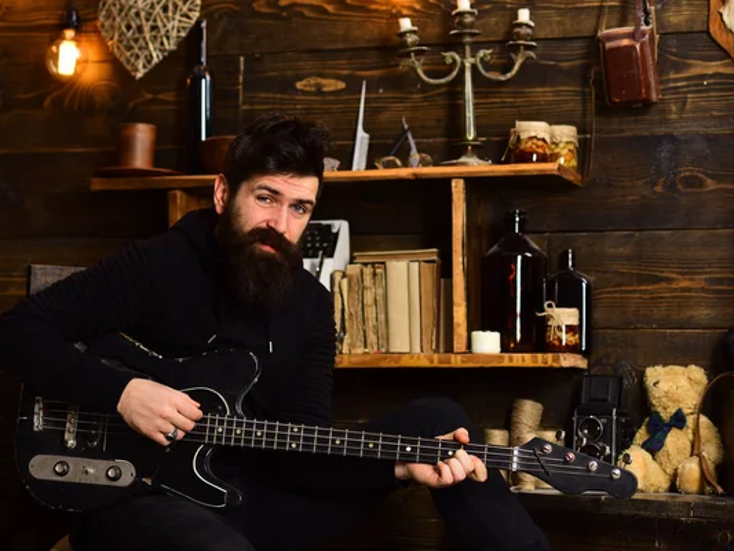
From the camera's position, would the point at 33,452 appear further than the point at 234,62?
No

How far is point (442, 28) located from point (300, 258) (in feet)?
3.38

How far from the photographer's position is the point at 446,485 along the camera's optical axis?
7.20ft

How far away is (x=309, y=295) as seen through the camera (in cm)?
262

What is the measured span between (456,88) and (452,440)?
4.28ft

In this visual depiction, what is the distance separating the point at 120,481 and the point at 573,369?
133cm

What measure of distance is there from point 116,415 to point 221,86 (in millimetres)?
1391

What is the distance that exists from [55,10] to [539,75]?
1.40 m

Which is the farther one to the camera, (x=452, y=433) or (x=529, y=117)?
(x=529, y=117)

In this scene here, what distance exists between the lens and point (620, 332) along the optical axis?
3.15 m

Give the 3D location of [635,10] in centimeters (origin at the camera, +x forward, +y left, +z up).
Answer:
(312, -67, 66)

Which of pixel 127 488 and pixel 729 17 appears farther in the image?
pixel 729 17

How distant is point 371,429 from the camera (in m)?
2.39

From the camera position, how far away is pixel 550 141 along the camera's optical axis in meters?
3.07

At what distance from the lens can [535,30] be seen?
324cm

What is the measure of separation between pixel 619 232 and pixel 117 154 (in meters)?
1.37

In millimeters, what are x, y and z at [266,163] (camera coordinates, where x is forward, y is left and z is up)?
(2483, 199, 222)

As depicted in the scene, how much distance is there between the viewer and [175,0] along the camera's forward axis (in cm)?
340

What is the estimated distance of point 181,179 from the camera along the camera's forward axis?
3.21 meters

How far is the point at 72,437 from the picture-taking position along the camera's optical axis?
232 centimetres

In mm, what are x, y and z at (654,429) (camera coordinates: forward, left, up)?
(2986, -685, -365)
